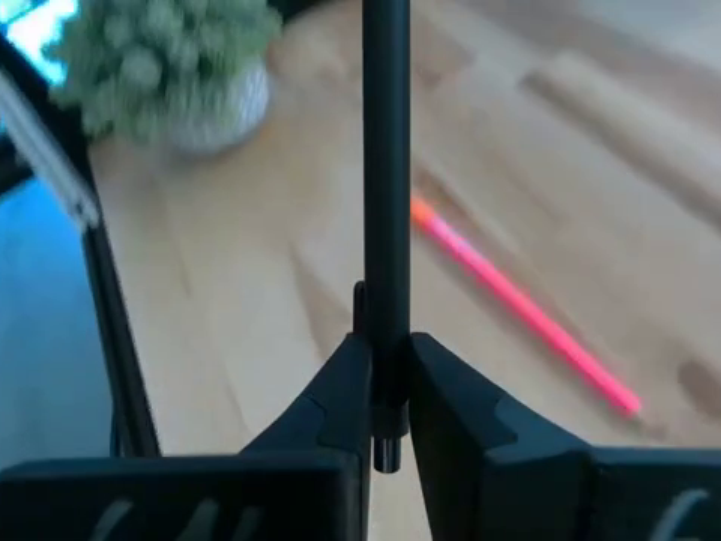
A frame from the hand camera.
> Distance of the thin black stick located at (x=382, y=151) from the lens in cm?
8.6 cm or so.
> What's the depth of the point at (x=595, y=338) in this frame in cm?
24.2 cm or so.
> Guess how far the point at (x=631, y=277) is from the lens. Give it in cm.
Somewhere near 25.3 cm.
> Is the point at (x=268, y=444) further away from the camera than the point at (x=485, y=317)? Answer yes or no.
no
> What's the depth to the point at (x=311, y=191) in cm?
Close to 34.7 cm.
